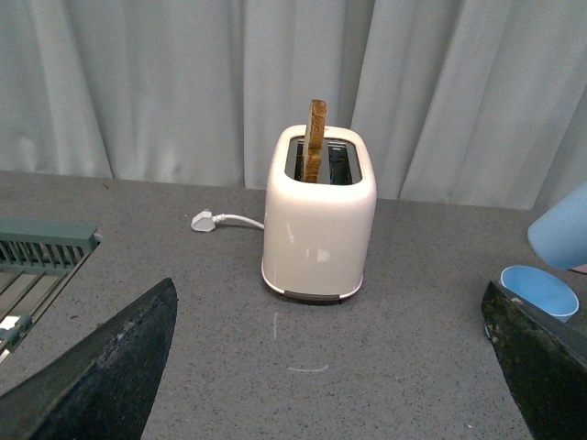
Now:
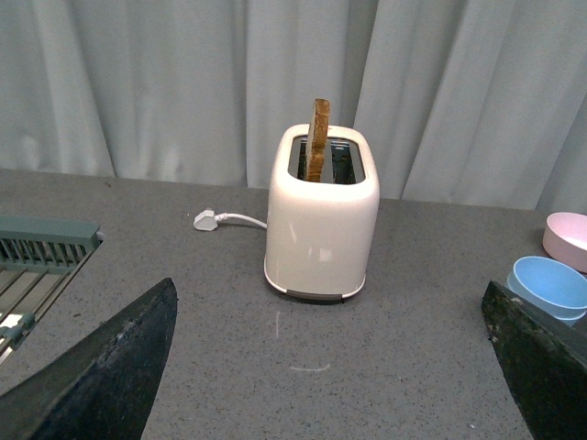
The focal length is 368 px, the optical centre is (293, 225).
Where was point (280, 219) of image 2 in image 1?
[277, 220]
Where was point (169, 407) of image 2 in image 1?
[166, 408]
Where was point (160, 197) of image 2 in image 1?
[157, 198]
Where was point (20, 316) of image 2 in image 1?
[17, 318]
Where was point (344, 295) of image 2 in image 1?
[341, 296]
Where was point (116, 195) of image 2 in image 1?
[114, 197]
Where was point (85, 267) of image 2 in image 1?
[83, 268]
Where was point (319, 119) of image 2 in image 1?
[316, 120]
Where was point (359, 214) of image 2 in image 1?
[356, 214]
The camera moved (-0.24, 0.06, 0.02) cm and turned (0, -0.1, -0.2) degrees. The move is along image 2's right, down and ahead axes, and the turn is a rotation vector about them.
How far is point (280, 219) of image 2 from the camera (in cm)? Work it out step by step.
Match in image 1: (277, 220)
Lens distortion: small
Corrected for the turn = (277, 220) rotated by (0, 0.1, 0.2) degrees = (278, 220)
Parallax in x = 278 - 280 = -2 px, too small to triangulate
Depth ~ 41.6 cm
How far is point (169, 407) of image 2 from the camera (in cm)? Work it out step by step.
Match in image 1: (166, 408)
Lens distortion: small
Corrected for the turn = (166, 408) rotated by (0, 0.1, 0.2) degrees = (166, 407)
Parallax in x = 166 - 169 = -3 px, too small to triangulate
Depth ~ 35.3 cm
